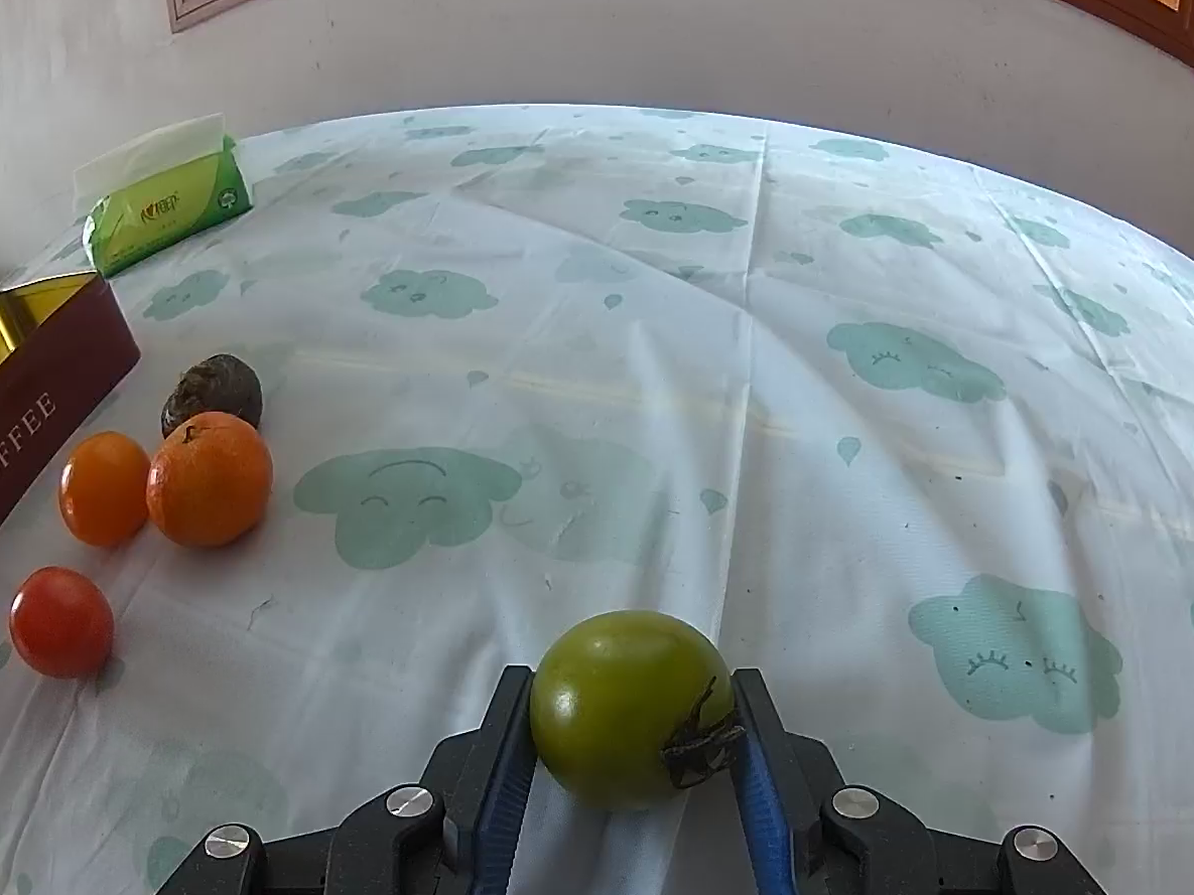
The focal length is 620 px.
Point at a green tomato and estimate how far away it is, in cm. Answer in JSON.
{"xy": [634, 716], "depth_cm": 9.7}
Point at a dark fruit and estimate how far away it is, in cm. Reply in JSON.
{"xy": [225, 385], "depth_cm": 17.2}
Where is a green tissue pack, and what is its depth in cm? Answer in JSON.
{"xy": [169, 184], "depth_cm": 30.0}
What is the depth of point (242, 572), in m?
0.15
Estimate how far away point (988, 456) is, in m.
0.18
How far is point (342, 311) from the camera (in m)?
0.24
